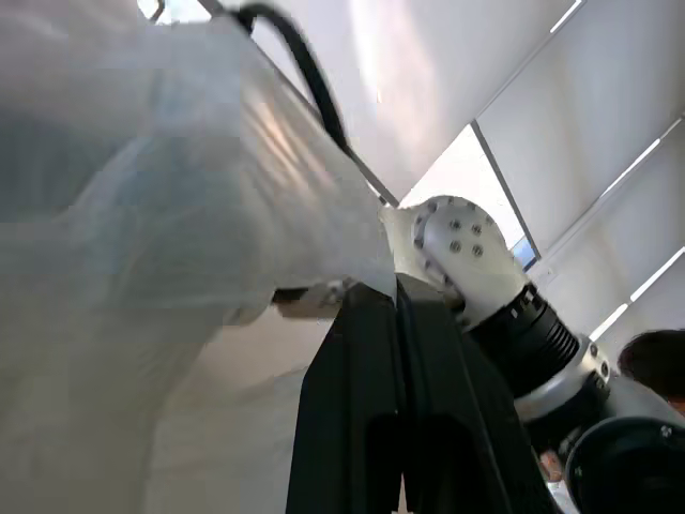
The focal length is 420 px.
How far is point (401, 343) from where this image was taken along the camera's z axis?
72mm

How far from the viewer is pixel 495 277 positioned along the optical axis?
0.195 metres

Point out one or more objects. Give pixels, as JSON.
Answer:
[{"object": "film", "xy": [214, 214]}]

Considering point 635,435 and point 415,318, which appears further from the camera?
point 635,435

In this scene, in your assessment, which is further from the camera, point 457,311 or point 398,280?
point 457,311

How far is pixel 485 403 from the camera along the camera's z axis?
0.063 m

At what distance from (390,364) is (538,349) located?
0.157 meters

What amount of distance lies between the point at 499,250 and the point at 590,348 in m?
0.069

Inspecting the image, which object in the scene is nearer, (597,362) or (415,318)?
(415,318)

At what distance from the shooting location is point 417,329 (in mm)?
71

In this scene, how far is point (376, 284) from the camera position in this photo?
0.288 ft

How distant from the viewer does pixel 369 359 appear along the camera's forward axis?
0.067m

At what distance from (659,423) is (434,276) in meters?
0.116

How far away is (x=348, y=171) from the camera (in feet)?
0.348

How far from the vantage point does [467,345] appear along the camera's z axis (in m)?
0.071

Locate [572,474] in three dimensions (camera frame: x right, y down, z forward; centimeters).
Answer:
(10.3, 9.8, 18.9)

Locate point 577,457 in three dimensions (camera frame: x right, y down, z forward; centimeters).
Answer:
(10.5, 9.1, 19.0)
